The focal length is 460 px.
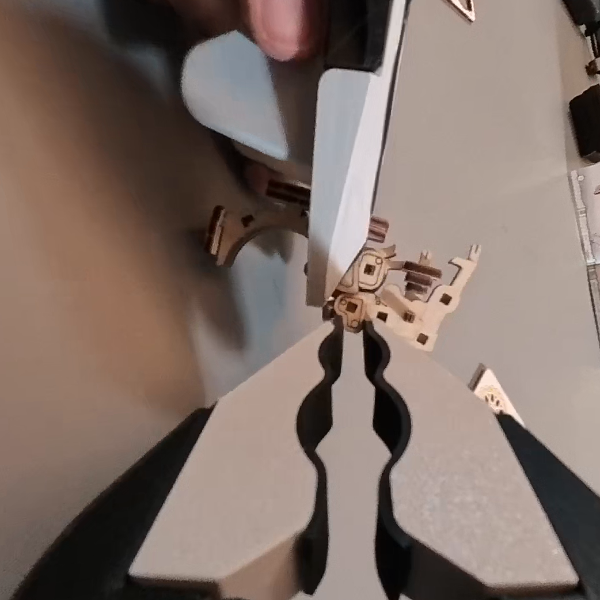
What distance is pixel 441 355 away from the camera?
0.240 metres

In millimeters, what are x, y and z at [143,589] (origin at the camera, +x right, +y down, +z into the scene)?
(-21, 40, 61)

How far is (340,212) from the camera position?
0.440 ft

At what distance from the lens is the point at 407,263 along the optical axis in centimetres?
15.5

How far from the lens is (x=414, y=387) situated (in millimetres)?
97

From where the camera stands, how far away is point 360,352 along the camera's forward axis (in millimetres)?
207

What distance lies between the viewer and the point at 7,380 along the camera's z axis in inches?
5.22

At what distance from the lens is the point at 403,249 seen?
0.244 m

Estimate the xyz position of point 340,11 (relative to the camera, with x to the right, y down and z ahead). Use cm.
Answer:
(1.2, -6.7, 12.1)

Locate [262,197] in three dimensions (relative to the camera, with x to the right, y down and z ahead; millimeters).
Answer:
(-13, -39, 199)

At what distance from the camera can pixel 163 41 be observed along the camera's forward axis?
193 millimetres

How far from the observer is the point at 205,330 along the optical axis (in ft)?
0.552
